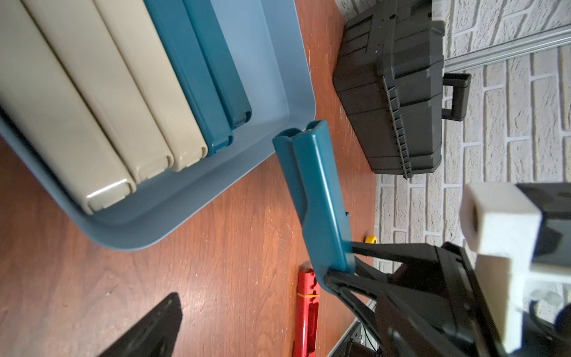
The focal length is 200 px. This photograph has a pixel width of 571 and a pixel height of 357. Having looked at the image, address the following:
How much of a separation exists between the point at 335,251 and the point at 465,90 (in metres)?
0.49

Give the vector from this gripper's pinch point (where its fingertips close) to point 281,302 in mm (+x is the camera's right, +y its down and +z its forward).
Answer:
(0, 116, 202)

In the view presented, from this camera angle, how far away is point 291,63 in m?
0.27

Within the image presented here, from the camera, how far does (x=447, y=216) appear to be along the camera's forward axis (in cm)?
64.4

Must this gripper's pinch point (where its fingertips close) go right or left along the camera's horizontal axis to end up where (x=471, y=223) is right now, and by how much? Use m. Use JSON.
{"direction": "right", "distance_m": 0.103}

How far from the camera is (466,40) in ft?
1.91

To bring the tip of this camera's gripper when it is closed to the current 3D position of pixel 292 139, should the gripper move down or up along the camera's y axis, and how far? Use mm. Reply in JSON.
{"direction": "up", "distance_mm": 78}

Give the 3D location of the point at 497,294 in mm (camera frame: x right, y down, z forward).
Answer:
(122, 58, 112)

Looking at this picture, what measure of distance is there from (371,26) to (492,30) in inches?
17.01

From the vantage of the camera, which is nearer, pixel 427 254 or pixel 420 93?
pixel 427 254

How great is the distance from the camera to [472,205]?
107mm

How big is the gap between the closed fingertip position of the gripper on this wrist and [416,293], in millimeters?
101

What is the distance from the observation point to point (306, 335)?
0.32 meters

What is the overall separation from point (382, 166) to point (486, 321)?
0.57 m

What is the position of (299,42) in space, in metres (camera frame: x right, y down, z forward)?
(0.024, -0.168, 0.255)

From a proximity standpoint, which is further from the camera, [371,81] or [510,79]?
[510,79]

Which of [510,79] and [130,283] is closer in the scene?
[130,283]

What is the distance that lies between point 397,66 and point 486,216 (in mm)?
344

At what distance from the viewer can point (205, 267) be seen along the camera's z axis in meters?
0.20

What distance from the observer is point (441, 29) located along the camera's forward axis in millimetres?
328

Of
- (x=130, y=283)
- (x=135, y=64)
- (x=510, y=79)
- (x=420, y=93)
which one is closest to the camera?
(x=135, y=64)

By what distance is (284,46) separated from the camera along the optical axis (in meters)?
0.26

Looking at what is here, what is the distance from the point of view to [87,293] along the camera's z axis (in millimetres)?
133

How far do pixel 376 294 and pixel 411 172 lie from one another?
0.58 meters

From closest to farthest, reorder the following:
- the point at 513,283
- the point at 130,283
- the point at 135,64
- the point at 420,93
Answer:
1. the point at 513,283
2. the point at 135,64
3. the point at 130,283
4. the point at 420,93

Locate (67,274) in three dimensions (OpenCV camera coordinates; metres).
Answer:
(-0.135, 0.054, 0.126)

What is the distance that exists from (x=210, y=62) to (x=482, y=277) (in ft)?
0.79
